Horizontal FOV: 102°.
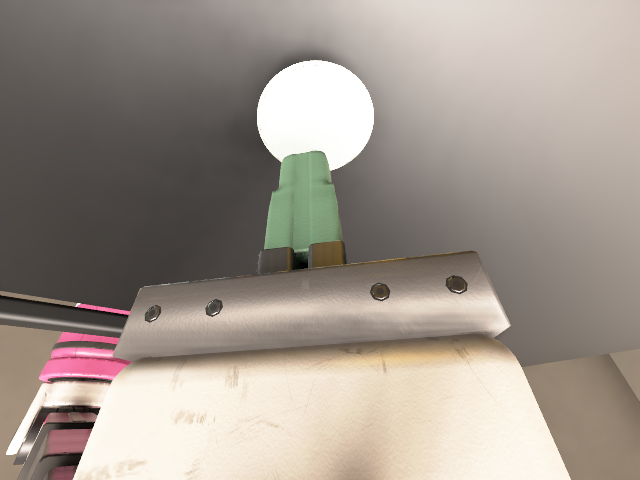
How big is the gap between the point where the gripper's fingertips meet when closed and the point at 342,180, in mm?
63

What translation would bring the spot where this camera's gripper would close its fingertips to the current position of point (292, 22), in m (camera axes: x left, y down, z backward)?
(0.008, -0.067, 0.016)

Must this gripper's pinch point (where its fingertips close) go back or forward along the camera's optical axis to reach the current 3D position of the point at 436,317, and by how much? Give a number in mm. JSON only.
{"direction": "back", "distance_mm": 71}

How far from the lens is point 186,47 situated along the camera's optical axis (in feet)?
0.389

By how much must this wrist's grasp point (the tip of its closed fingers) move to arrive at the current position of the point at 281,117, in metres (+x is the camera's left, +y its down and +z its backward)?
(0.015, -0.034, -0.001)

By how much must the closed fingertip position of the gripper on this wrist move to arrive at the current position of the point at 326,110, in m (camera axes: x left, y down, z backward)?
(-0.008, -0.036, 0.001)

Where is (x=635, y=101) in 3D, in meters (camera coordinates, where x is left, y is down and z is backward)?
(-0.177, -0.078, -0.145)

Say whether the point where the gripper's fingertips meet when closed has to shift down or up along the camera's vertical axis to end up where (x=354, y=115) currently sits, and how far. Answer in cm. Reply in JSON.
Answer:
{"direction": "up", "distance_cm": 3.5}

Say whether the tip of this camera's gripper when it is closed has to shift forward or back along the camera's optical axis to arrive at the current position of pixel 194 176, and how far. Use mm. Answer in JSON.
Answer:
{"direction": "forward", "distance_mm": 51}

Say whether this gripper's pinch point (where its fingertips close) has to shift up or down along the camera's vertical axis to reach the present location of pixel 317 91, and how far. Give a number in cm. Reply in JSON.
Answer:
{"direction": "up", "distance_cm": 4.1}

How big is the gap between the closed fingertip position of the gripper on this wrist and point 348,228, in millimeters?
109

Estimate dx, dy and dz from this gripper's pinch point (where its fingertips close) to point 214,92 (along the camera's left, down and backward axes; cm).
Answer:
(5.1, -4.9, -0.6)

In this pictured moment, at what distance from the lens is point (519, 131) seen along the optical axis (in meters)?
0.158

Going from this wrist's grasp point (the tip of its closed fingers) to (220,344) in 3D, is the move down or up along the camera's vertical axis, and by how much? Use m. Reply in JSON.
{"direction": "down", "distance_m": 0.053}

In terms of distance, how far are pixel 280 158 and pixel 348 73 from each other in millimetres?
56

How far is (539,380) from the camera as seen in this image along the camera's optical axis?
7.514 ft

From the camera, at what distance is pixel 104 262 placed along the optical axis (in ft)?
0.871

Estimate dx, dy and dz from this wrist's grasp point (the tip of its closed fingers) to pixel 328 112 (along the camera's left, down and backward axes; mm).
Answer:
(-9, -35, 0)

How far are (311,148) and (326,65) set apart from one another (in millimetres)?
42

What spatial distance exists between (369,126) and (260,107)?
0.056 meters
